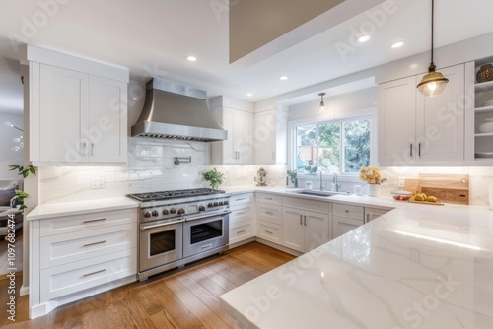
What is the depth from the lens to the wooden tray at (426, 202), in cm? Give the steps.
Opposite edges: (408, 201), (444, 204)
True span parallel to the image plane: about 37.9 cm
Span in pixels = sqrt((444 - 408)^2 + (204 - 201)^2) = 36 px
Focal length: about 220 px
Distance = focal length * true span / span in pixels = 220 * 37.9 / 36 = 231.6 cm
